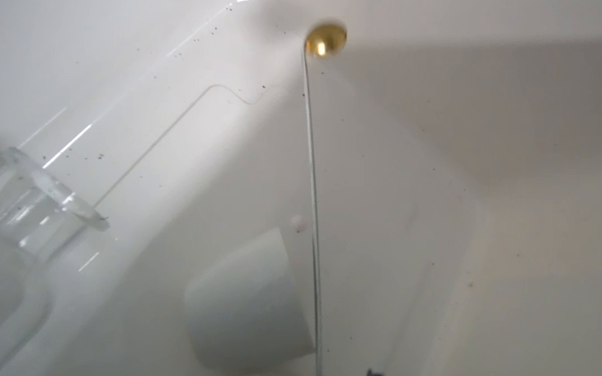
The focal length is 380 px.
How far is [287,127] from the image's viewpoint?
189 millimetres

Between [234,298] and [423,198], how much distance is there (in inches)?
4.69

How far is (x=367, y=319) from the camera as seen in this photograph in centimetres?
17.5

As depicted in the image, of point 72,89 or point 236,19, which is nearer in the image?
point 72,89

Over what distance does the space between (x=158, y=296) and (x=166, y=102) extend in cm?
7.7

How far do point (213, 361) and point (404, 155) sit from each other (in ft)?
0.44

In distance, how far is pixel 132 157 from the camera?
163 mm

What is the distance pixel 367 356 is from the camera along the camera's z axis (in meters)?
0.17

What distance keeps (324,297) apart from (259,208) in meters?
0.05

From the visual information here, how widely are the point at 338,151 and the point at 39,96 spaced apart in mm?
121

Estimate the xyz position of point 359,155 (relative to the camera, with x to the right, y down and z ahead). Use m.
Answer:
(0.032, -0.016, 0.198)

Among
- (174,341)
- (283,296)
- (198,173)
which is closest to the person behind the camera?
(283,296)

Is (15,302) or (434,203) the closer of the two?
(15,302)

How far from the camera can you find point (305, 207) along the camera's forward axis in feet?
0.59

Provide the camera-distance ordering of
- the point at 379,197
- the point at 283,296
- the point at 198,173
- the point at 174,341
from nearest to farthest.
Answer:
the point at 283,296
the point at 174,341
the point at 198,173
the point at 379,197

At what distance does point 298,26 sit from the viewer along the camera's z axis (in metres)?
0.20

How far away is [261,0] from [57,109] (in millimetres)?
107

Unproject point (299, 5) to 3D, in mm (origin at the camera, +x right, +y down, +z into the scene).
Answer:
(1, -87, 192)

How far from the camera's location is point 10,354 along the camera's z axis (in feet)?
0.43

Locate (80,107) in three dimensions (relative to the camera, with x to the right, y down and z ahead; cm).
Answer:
(-8.1, -2.8, 15.3)

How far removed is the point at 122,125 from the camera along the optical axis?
165 millimetres

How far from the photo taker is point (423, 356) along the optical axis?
0.589 ft

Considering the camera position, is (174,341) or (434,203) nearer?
(174,341)
